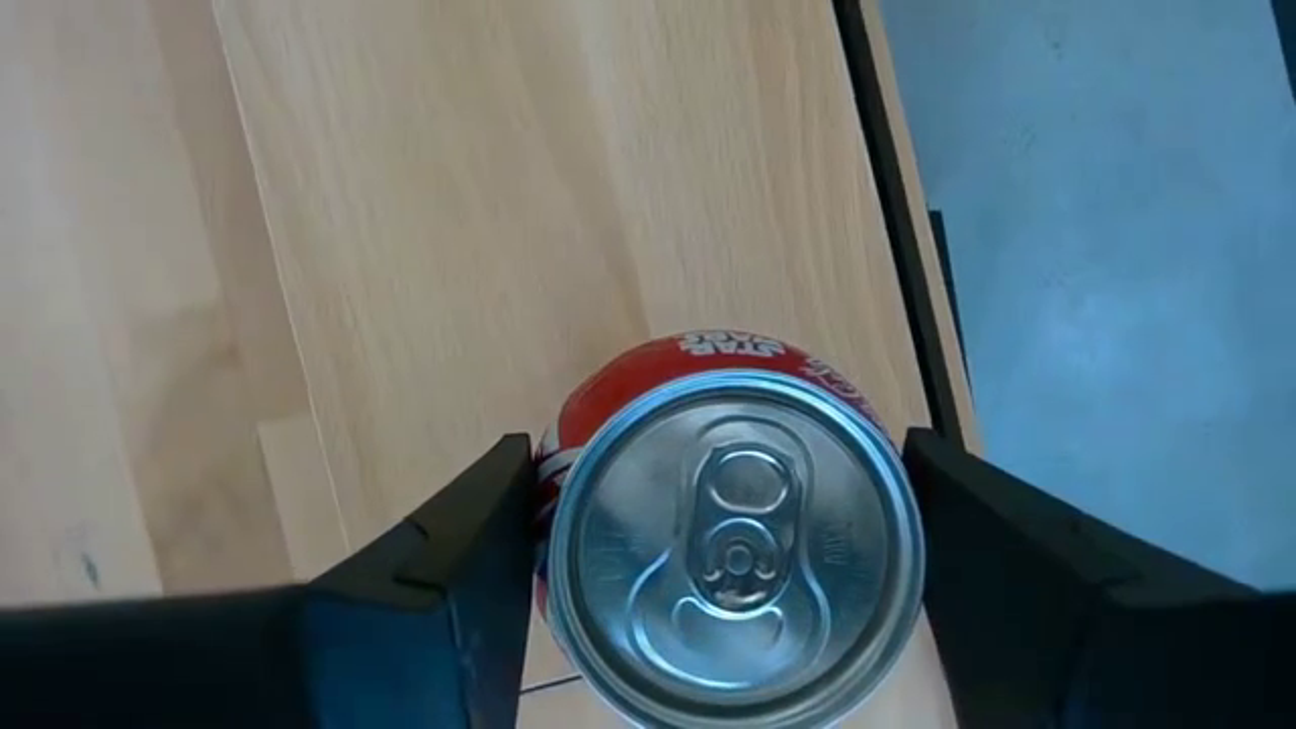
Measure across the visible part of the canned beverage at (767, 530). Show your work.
Physical size ~ 5.2 cm
Edge pixels: (545, 530), (920, 530)
Size in pixels = 920 - 545 = 375 px
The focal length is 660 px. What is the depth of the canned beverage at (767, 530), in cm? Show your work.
Distance from the camera = focal length * physical size / size in pixels = 660 * 5.2 / 375 = 9.2 cm
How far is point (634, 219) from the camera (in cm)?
21.4
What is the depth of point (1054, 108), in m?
1.110
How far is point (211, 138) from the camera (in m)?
0.248
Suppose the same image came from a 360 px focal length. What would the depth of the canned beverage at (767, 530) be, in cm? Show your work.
Distance from the camera = focal length * physical size / size in pixels = 360 * 5.2 / 375 = 5.0 cm
